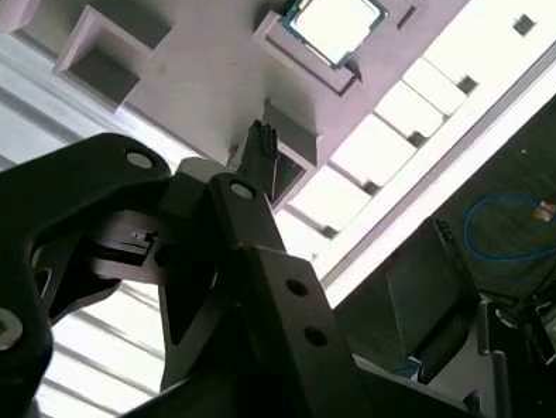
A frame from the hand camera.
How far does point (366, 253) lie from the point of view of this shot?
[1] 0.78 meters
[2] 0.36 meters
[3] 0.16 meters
2
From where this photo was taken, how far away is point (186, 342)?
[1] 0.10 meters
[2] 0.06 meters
1
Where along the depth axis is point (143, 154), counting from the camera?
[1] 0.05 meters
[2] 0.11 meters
2
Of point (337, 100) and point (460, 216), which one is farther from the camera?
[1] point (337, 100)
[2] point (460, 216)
2
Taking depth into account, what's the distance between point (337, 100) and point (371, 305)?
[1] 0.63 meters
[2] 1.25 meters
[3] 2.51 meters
2
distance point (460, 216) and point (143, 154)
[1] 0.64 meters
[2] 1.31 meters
2
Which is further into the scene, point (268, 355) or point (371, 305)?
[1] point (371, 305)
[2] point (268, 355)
1
